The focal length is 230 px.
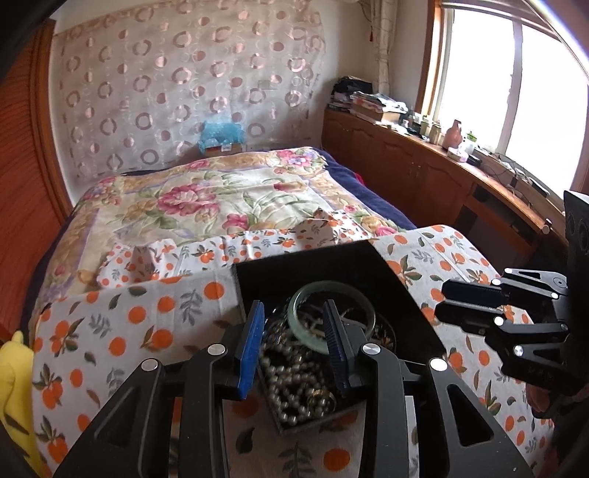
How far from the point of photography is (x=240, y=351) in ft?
0.245

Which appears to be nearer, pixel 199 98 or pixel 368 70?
pixel 199 98

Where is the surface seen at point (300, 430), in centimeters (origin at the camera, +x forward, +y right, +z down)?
(13.0, 0.5, 13.4)

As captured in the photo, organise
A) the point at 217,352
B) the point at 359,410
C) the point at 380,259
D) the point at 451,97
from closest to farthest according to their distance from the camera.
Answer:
1. the point at 217,352
2. the point at 359,410
3. the point at 380,259
4. the point at 451,97

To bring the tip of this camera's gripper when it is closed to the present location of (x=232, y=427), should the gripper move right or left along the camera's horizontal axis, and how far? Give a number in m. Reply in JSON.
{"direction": "left", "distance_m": 0.046}

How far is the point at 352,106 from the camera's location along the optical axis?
156.5 centimetres

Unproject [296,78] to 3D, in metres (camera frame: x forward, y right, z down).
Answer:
(1.519, 0.020, -1.462)

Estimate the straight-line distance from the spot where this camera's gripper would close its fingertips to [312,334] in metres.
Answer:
0.048

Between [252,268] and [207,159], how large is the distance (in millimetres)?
1178

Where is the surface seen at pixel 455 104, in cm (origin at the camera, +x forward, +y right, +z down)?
(116.7, 128.6, -116.2)

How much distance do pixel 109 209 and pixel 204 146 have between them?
1034mm

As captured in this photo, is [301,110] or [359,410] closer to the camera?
[359,410]

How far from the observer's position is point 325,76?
5.222ft

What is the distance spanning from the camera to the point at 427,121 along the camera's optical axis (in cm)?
127.4

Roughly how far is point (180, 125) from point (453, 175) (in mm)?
1941

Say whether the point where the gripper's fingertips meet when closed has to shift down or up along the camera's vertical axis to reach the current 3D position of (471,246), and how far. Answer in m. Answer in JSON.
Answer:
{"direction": "up", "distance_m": 0.042}

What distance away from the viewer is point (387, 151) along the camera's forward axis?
139.2 centimetres

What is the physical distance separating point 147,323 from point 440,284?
1.114ft

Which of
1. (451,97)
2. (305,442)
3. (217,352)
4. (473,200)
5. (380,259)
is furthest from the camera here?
(451,97)

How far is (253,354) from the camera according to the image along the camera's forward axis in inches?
3.24

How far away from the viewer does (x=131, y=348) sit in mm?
155

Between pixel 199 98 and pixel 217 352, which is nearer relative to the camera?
pixel 217 352

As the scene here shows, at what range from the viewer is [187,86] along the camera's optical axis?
4.101ft

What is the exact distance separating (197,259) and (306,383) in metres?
0.522

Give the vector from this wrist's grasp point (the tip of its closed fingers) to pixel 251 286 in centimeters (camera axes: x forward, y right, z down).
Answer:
(5.0, -3.5, -0.5)

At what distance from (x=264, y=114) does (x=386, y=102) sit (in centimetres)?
100.2

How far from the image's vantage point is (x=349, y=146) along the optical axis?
1741 mm
